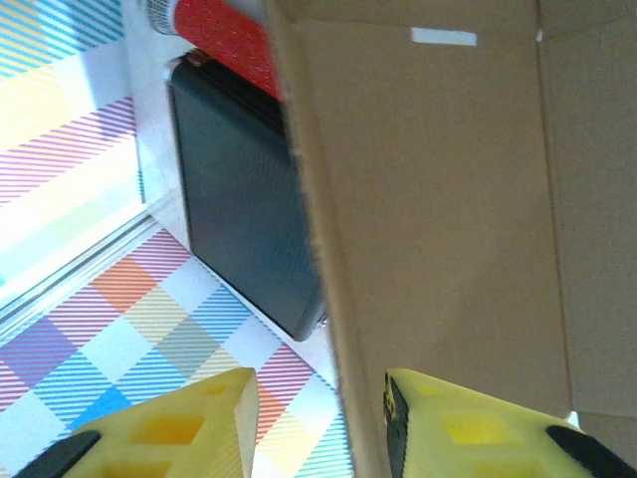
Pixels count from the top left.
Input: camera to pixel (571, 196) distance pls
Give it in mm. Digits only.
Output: 194
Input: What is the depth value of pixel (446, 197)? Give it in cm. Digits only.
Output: 16.6
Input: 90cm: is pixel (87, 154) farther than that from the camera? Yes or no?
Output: No.
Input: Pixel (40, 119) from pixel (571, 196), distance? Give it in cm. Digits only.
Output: 51.2
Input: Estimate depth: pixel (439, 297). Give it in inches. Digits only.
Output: 6.6
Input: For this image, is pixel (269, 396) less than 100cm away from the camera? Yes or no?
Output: Yes.
